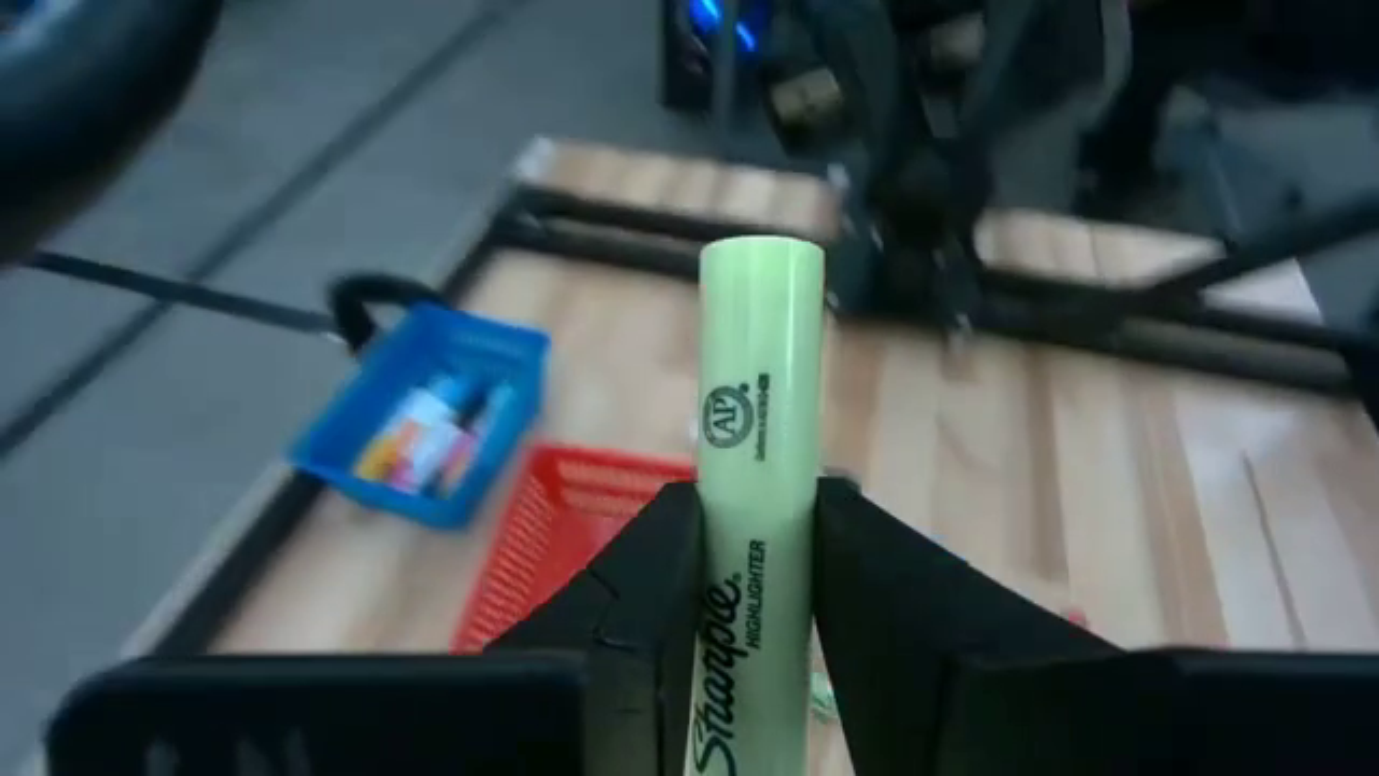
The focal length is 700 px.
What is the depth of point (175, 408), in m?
1.633
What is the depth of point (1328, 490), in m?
0.477
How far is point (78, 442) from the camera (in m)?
1.566
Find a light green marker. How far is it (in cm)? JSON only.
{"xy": [750, 475], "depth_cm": 9.2}
